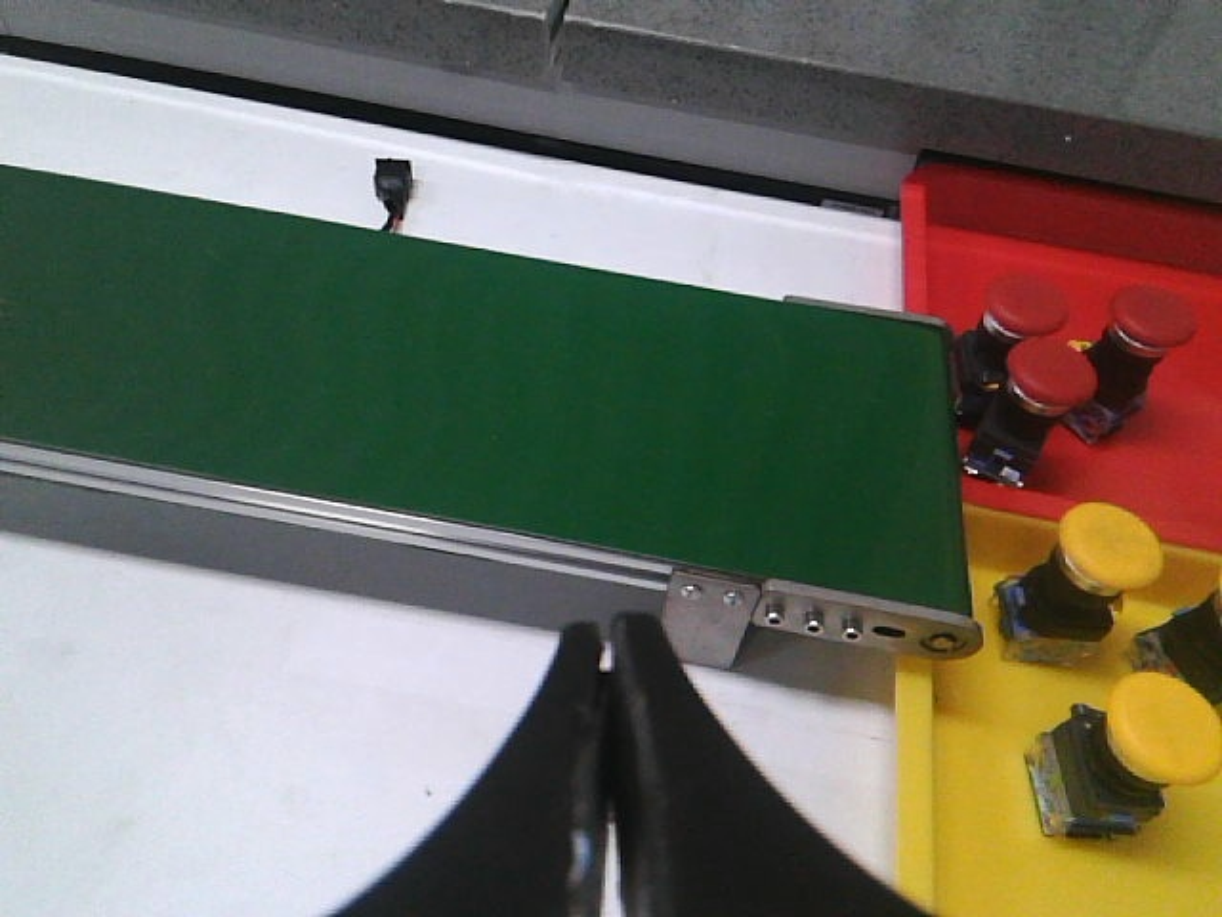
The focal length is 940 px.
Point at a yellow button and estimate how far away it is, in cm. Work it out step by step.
Position in the image: (1165, 730)
Opposite edges: (1164, 675), (1164, 784)
Size in pixels = 784 − 675 = 109 px
True size ≈ 3.6 cm
Distance from the camera = focal length × true size / size in pixels = 940 × 3.6 / 109 = 31.0 cm
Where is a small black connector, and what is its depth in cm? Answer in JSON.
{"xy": [392, 176], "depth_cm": 55.3}
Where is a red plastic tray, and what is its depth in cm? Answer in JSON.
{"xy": [978, 224], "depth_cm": 57.5}
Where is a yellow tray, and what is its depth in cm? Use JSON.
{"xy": [974, 858], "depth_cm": 35.3}
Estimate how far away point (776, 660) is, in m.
0.398
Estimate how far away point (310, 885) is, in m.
0.334
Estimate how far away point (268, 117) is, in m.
0.605
